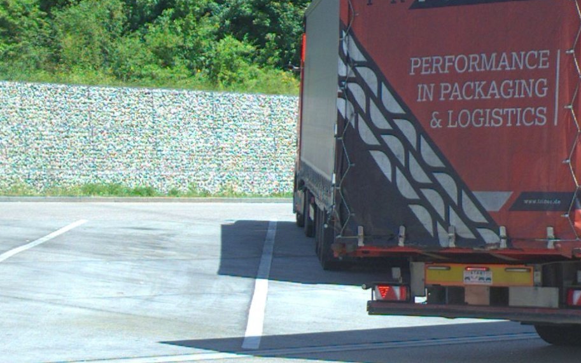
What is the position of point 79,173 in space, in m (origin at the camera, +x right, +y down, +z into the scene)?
(-4.91, -0.19, 50.84)

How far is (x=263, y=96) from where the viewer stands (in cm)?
5548

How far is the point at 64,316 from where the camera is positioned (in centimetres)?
2121

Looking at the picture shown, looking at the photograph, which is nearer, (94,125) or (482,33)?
(482,33)

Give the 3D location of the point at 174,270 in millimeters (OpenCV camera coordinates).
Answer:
(-1488, 1128, 27846)

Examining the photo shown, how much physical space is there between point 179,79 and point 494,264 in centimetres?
3807

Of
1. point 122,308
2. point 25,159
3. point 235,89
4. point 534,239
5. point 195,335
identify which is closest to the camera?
point 534,239

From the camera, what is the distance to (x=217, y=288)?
992 inches

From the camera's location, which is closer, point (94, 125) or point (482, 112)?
point (482, 112)

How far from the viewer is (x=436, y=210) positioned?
1706 cm

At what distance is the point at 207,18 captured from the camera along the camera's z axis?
57.2 meters

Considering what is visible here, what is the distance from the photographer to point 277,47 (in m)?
62.9

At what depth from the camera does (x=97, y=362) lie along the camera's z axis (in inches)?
687

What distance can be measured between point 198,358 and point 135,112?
34.6 m

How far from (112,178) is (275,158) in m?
5.51

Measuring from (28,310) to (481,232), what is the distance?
21.4 ft

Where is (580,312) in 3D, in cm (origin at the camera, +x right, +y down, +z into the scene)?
(220, 99, 1651)

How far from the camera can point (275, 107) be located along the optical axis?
55754mm

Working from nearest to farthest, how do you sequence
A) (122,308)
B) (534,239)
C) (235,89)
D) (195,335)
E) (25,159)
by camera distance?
(534,239)
(195,335)
(122,308)
(25,159)
(235,89)

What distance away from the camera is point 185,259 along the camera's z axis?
98.3 ft

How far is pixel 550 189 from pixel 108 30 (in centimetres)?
3960

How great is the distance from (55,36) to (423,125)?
38866mm

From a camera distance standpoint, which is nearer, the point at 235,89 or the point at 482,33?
the point at 482,33
